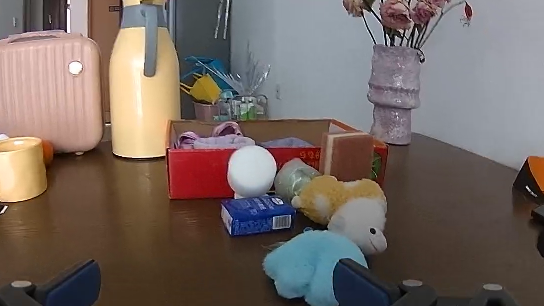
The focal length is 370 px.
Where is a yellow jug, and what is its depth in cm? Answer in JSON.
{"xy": [144, 61], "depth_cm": 60.6}
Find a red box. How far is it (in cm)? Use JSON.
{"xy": [196, 173], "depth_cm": 48.3}
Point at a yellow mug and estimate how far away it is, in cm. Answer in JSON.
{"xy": [15, 168], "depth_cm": 46.3}
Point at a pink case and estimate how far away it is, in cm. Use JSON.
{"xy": [36, 84], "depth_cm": 62.6}
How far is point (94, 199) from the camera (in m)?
0.492
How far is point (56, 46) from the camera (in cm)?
61.8
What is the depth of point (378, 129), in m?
0.839
